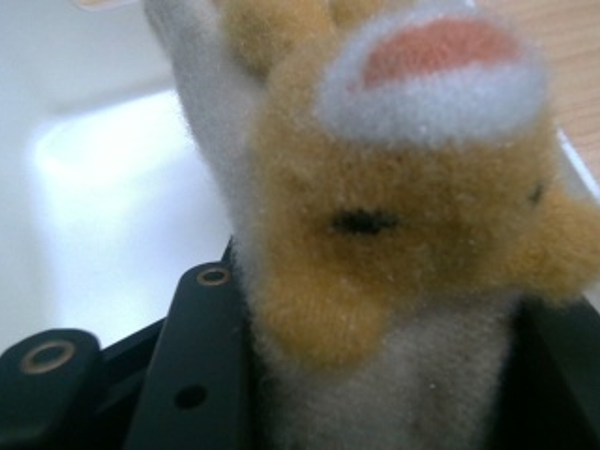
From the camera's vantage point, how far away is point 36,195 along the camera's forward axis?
0.687 feet

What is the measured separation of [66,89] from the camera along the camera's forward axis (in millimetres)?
223

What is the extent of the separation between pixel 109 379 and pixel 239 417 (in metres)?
0.029

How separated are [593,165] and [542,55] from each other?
8.0cm

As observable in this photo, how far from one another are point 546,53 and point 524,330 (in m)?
0.247

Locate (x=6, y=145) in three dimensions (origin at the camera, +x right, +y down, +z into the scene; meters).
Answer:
(-0.144, -0.039, 0.210)

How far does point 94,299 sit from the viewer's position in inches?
7.60

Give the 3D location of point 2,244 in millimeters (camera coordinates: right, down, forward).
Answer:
(-133, 9, 191)

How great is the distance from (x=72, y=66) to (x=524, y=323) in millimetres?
239

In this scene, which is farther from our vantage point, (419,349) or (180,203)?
(180,203)

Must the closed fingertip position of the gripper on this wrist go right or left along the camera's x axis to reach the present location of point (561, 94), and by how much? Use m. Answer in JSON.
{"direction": "right", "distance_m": 0.140}

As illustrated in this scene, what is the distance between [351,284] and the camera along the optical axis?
2.44 inches

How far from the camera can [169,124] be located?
22.6cm

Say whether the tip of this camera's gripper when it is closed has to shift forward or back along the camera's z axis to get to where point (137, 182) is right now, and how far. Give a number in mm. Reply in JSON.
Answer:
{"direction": "forward", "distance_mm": 103}

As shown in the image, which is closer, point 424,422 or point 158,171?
point 424,422

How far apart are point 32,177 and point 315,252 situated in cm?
20.6

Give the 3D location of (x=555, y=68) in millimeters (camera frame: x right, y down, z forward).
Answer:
(159, -97, 241)

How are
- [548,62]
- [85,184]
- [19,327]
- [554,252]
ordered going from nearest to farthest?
[554,252] < [19,327] < [85,184] < [548,62]

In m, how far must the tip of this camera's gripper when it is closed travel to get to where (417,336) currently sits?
0.048

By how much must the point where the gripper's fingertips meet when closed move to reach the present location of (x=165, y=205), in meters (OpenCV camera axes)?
(-0.084, -0.012, 0.099)

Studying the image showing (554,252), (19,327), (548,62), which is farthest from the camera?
(548,62)

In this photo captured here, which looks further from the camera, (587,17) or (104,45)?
(587,17)

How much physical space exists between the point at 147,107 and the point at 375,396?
21.1cm

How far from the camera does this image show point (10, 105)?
212 mm

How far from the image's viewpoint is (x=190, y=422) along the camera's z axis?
51 mm

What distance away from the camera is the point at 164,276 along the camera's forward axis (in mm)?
197

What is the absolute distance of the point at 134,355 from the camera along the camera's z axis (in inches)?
2.92
